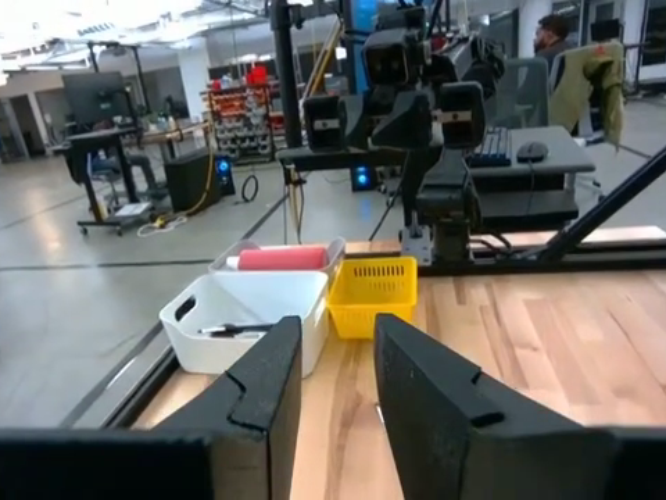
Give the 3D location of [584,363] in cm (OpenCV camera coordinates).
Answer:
(27.4, 12.4, 51.2)

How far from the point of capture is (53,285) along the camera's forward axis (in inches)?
131.96

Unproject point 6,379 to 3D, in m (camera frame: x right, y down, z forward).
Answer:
(-1.729, 0.687, 2.216)

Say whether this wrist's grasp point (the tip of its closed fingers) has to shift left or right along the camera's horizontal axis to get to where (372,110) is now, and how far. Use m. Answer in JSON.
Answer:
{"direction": "right", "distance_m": 0.040}

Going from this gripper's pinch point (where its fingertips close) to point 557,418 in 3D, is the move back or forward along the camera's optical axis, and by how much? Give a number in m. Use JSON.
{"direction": "back", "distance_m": 0.048}

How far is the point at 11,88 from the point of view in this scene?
5263mm

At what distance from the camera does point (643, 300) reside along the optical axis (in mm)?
620

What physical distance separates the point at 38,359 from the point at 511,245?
8.475 ft

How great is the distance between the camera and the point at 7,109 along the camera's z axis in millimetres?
5287

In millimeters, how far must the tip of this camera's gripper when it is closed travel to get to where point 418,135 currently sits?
384

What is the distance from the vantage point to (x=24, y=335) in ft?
8.704

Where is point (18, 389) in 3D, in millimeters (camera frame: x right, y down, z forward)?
(-1592, 707, 2128)

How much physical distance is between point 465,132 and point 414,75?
8.5 centimetres

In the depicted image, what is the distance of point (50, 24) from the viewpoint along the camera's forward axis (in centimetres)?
479.3

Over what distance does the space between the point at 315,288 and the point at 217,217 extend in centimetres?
418.2

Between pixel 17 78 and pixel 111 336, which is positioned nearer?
pixel 111 336

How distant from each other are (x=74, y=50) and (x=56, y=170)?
1824 mm

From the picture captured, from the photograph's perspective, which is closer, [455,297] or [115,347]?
[455,297]

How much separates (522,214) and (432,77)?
683 millimetres

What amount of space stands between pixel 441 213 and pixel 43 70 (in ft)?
20.276

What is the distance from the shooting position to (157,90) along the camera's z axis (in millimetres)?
5200

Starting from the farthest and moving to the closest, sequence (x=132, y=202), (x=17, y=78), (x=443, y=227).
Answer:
(x=17, y=78) → (x=132, y=202) → (x=443, y=227)

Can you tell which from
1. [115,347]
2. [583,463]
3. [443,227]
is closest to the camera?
[583,463]

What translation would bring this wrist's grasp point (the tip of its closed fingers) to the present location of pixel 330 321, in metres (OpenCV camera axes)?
(-0.006, 0.082, 0.533)

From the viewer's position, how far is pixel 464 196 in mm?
691

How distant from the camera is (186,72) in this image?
512.5 cm
